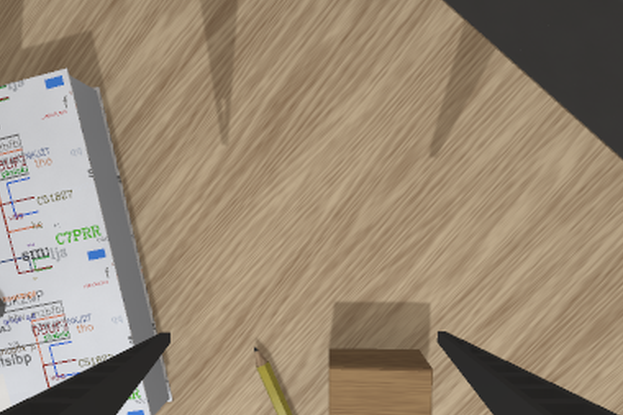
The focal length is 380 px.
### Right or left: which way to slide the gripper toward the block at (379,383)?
right

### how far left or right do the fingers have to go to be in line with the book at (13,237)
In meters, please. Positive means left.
0.165

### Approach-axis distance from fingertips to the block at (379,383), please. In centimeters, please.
4.6

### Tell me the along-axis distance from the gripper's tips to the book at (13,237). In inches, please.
2.8

